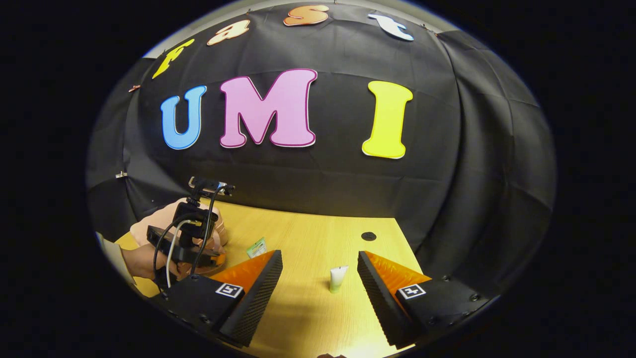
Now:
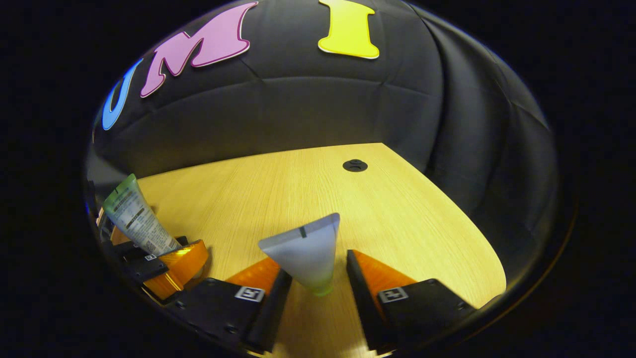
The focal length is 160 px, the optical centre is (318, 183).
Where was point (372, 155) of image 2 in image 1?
[382, 230]
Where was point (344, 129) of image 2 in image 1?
[368, 208]
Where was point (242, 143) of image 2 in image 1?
[299, 206]
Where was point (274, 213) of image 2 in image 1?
[317, 257]
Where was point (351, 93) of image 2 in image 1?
[378, 185]
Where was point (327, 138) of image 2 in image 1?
[356, 212]
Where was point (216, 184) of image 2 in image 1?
[279, 231]
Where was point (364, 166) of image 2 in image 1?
[374, 237]
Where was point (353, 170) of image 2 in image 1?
[366, 239]
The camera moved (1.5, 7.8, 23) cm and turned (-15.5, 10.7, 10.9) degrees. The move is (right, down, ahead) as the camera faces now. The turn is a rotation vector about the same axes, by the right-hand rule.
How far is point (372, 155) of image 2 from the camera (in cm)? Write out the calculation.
In image 1: (382, 230)
Lens distortion: too large to triangulate
Depth ≈ 38.0 cm
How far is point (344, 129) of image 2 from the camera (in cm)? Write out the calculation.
In image 1: (368, 208)
Lens distortion: too large to triangulate
Depth ≈ 40.2 cm
